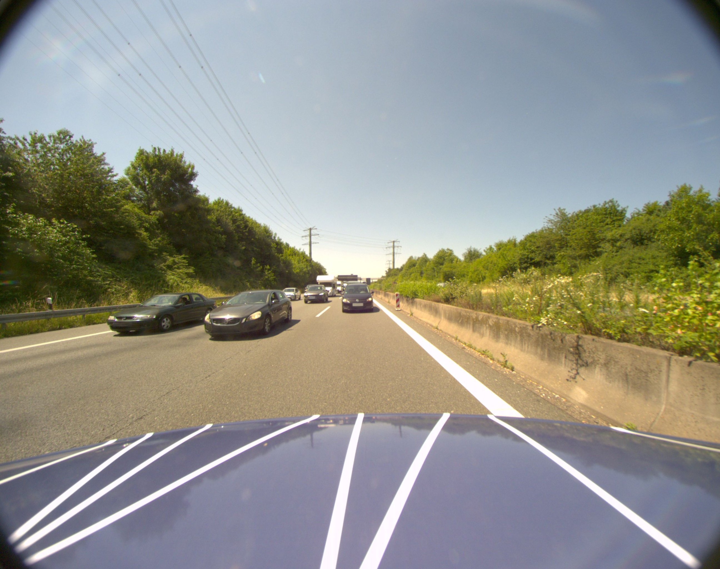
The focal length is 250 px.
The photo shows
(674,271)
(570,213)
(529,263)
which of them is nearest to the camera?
(674,271)

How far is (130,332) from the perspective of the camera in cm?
857

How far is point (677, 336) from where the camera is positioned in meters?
2.28

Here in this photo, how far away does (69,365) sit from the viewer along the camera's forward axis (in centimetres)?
585

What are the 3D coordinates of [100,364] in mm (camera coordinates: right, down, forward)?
(-5954, 1762, 5775)

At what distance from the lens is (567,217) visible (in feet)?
114

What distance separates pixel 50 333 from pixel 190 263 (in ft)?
74.1

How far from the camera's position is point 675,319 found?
231 centimetres

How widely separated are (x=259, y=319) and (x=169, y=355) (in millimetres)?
2324

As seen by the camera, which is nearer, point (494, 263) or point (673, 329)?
point (673, 329)

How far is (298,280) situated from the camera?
66.3m

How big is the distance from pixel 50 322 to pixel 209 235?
27.3 m

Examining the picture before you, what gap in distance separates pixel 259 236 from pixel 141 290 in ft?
111

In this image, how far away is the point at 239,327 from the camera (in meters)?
7.28

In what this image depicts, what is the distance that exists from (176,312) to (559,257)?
39472 millimetres

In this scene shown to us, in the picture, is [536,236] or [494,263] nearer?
[536,236]

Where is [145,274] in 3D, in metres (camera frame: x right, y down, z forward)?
(-18.31, -1.07, 21.42)

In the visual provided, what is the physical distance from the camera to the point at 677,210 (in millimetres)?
19744

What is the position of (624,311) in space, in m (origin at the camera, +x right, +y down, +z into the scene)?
(3.93, 0.35, 3.77)

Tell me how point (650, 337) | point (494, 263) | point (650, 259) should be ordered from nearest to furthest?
point (650, 337)
point (650, 259)
point (494, 263)

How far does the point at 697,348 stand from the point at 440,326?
224 inches

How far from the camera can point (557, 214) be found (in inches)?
1421

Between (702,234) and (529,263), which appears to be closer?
(702,234)
